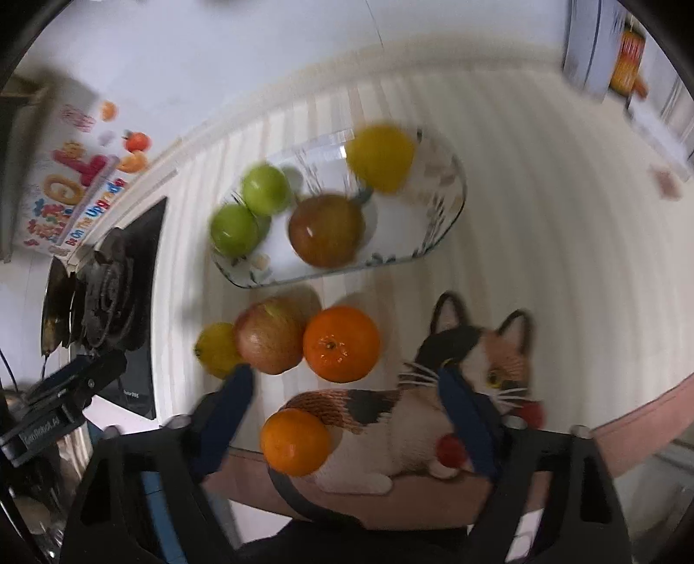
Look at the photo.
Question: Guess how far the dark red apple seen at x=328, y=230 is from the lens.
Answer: Somewhere near 0.200 m.

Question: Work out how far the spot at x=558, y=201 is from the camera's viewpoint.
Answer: Roughly 0.193 m from the viewpoint.

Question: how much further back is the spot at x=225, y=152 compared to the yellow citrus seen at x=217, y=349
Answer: Around 0.135 m, I think.

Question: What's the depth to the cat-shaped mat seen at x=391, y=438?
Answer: Around 0.211 m.

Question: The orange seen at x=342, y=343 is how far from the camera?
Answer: Somewhere near 0.193 m.

